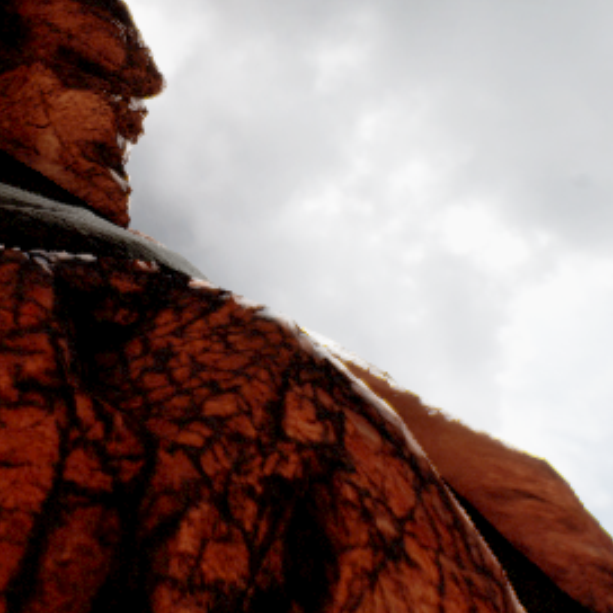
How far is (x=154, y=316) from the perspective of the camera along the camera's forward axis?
4.99 metres

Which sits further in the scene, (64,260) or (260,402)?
(64,260)

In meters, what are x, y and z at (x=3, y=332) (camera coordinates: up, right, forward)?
(-0.14, -1.70, 3.87)

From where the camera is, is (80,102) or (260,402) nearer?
(260,402)

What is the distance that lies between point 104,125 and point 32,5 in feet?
16.6

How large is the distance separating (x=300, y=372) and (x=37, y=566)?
204 centimetres

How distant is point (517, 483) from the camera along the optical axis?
8.68m

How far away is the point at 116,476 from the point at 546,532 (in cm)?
604

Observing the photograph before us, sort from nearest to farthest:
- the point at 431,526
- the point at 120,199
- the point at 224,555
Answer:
the point at 224,555 → the point at 431,526 → the point at 120,199

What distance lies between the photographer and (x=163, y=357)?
4576 millimetres

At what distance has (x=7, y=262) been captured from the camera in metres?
4.23

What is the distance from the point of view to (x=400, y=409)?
929 centimetres

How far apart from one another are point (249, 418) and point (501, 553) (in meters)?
4.45

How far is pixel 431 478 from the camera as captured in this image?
509 centimetres

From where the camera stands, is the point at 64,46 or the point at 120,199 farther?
the point at 64,46

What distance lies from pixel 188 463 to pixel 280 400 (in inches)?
34.1

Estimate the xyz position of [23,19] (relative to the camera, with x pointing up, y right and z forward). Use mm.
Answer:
(7483, -7357, 17046)

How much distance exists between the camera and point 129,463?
362 cm

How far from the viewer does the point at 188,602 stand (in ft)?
11.0

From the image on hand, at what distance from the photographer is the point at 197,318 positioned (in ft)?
16.4

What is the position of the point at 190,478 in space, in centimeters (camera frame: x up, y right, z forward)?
(-83, -60, 367)

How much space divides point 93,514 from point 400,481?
202cm

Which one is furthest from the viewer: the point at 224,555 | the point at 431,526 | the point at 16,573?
the point at 431,526
